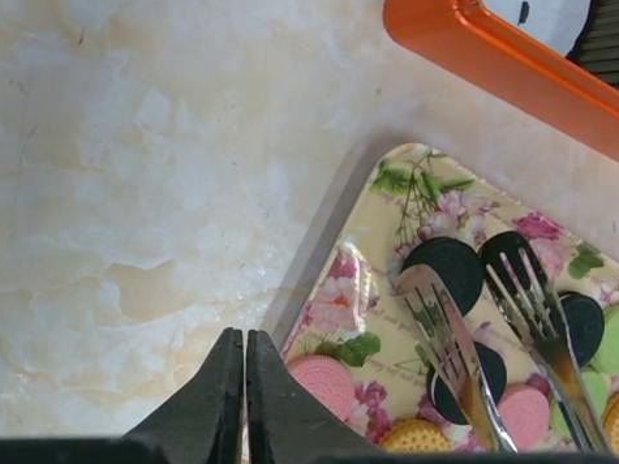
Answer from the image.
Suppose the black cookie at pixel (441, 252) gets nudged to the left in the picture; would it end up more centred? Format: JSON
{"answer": "yes"}
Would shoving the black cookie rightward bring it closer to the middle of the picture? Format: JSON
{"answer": "no"}
